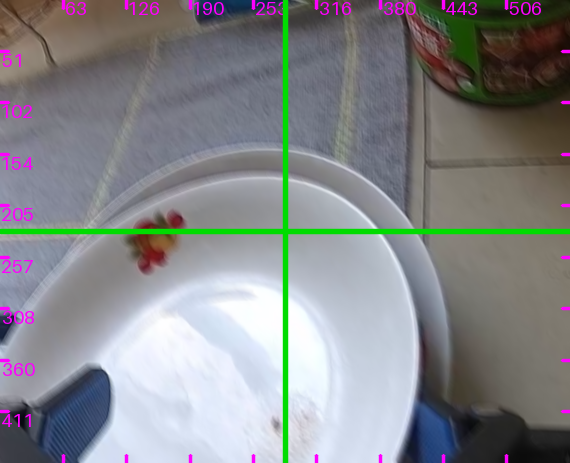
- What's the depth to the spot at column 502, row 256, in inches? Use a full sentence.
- The camera is separated from the spot at column 502, row 256 by 8.2 in.
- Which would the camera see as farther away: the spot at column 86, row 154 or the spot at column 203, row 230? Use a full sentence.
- Measured from the camera, the farther of the spot at column 86, row 154 and the spot at column 203, row 230 is the spot at column 86, row 154.
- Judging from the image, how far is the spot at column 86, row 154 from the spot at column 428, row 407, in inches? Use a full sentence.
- The spot at column 428, row 407 lies at a distance from the spot at column 86, row 154 of about 11.5 in.
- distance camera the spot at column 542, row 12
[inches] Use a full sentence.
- The distance between the lens and the spot at column 542, row 12 is 7.4 in.
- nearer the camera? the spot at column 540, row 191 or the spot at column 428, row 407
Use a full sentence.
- In the depth comparison of the spot at column 540, row 191 and the spot at column 428, row 407, the closer one is the spot at column 428, row 407.
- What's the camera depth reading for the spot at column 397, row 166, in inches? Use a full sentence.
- The z-distance from the camera to the spot at column 397, row 166 is 9.6 in.
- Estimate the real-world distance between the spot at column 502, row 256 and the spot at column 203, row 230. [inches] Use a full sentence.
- distance from the spot at column 502, row 256 to the spot at column 203, row 230 is roughly 4.8 in
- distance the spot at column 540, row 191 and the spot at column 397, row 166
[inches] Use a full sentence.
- Between the spot at column 540, row 191 and the spot at column 397, row 166, the distance is 2.7 in.
